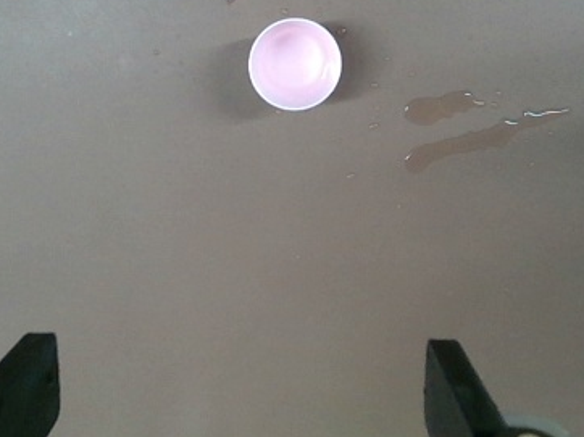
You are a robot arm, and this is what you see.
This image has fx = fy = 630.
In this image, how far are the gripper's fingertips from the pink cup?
422 mm
